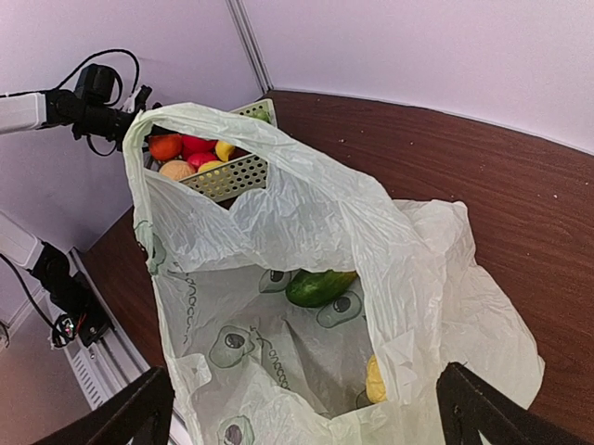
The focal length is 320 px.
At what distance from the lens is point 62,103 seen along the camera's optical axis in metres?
0.375

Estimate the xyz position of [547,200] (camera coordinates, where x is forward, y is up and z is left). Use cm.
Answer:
(38.7, 3.1, -38.3)

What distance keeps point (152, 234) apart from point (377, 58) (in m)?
0.627

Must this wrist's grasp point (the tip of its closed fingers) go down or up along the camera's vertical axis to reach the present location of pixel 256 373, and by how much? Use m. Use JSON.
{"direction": "down", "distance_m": 0.091}

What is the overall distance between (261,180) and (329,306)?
26.9cm

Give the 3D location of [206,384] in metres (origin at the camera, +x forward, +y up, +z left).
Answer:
(0.249, -0.147, 0.085)

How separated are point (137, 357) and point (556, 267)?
600mm

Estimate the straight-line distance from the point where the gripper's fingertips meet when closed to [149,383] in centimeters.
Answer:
5.0

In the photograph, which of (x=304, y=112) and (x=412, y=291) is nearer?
(x=412, y=291)

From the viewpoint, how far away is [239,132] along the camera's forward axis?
6.66 inches

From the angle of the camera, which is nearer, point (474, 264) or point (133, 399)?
point (133, 399)

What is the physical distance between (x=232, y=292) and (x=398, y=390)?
0.206 m

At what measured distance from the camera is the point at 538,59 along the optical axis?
15.86 inches

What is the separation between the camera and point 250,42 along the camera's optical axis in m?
0.815

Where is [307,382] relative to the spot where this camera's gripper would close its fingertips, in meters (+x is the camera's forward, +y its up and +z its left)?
(0.204, -0.113, -0.005)

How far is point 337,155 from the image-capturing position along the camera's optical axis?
58.4 centimetres

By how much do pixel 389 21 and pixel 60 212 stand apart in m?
0.834

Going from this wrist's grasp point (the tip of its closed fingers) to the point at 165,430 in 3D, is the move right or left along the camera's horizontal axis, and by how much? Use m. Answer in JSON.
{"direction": "left", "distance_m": 0.047}

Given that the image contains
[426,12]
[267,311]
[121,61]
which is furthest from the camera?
[121,61]

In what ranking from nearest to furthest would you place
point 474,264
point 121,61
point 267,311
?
point 474,264, point 267,311, point 121,61

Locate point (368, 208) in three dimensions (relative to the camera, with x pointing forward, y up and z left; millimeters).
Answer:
(170, 7, -36)

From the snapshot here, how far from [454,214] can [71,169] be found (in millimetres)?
730

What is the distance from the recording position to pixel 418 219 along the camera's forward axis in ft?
0.578

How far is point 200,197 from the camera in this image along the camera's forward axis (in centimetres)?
22.5

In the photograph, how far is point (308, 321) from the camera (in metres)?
0.377

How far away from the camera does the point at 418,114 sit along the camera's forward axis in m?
0.615
